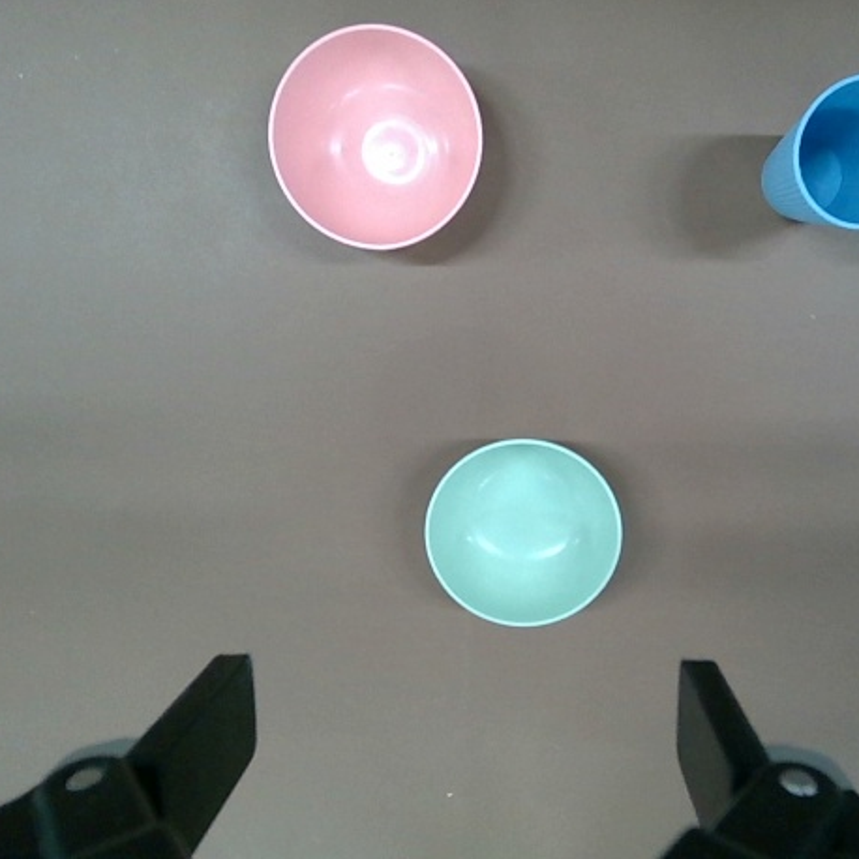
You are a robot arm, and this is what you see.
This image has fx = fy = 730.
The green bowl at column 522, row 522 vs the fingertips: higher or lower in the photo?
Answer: higher
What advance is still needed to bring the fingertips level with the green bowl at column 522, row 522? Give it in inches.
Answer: 14.9 inches
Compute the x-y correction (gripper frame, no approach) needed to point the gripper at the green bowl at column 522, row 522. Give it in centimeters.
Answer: 1.6 centimeters to the right / 6.8 centimeters down
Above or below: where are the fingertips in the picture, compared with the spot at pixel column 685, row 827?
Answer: above
